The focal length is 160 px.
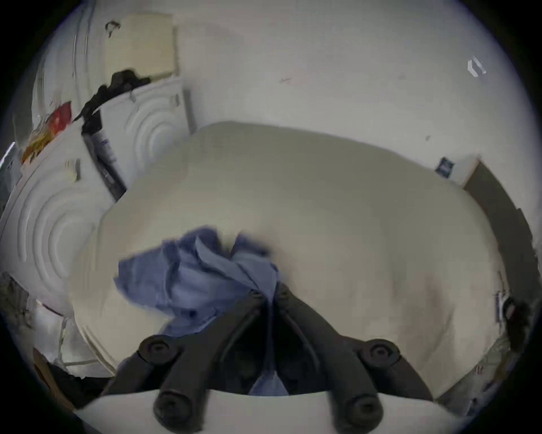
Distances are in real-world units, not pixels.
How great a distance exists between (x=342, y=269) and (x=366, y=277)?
0.055m

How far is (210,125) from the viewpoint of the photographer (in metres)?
0.817

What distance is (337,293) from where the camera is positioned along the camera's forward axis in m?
0.252

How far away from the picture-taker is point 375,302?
234 mm

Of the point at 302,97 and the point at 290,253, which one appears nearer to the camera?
the point at 290,253

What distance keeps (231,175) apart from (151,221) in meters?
0.262

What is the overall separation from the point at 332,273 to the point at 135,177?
0.838 metres

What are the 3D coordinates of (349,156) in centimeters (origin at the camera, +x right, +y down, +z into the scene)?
(33.0, -25.8, 59.6)

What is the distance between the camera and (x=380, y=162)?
60.2 centimetres

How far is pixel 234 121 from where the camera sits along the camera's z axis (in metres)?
0.880

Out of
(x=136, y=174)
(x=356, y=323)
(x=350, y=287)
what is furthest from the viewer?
(x=136, y=174)

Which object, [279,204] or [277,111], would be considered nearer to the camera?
[279,204]

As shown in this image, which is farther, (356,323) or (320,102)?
(320,102)

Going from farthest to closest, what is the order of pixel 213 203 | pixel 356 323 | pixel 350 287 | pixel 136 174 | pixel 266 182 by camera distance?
pixel 136 174
pixel 266 182
pixel 213 203
pixel 350 287
pixel 356 323

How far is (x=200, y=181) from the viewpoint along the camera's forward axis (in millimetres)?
442

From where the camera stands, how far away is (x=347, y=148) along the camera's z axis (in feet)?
2.175

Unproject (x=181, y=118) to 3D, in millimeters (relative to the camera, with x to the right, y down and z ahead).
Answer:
(-546, -606, 755)

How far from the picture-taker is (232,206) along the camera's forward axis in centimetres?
38.0

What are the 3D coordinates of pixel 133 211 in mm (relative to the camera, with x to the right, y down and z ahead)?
(-408, -19, 361)

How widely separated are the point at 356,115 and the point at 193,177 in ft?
2.979

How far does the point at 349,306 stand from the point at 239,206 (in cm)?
31.9

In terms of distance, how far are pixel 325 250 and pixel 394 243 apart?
7.62 inches

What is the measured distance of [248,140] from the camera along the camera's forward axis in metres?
0.642
